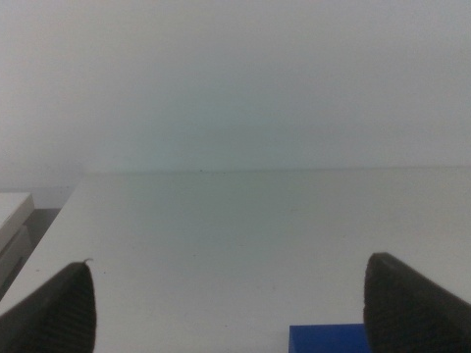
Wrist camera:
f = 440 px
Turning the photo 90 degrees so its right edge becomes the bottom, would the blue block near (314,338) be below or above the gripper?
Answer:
below
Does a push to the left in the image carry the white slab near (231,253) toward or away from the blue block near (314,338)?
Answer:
away from
